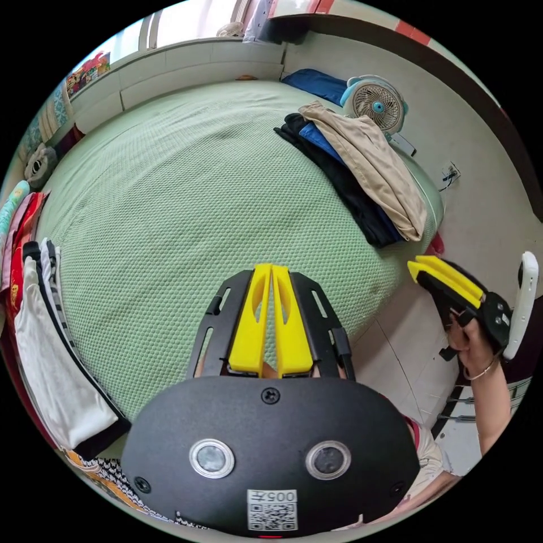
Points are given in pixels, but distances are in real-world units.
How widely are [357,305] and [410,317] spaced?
46.58 inches

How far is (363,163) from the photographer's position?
240 millimetres

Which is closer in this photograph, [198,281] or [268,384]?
[268,384]

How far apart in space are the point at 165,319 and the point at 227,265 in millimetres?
131

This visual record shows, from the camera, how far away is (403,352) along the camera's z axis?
0.898 m

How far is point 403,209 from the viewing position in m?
0.231

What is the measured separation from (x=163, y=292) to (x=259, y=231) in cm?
18.8

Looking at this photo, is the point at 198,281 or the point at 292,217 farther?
the point at 292,217

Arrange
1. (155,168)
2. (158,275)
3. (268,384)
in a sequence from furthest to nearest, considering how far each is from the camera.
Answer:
(155,168) > (158,275) > (268,384)

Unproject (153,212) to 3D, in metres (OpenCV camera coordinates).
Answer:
(-0.233, -0.120, 0.237)

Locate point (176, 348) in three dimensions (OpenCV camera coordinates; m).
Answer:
(-0.149, 0.110, 0.198)

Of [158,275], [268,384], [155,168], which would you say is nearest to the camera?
[268,384]

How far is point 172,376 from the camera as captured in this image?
186 mm

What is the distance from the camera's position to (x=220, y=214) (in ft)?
0.847

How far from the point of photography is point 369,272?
281 mm

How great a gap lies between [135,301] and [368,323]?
430 mm

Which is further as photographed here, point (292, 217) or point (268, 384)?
point (292, 217)

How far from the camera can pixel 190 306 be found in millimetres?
217

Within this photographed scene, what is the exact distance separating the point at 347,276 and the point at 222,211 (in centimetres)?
25.3

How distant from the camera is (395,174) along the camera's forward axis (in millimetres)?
240

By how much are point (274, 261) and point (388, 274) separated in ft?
0.823

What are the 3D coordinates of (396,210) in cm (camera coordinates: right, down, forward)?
(23.1, -12.3, 23.6)

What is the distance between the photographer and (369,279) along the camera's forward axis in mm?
279
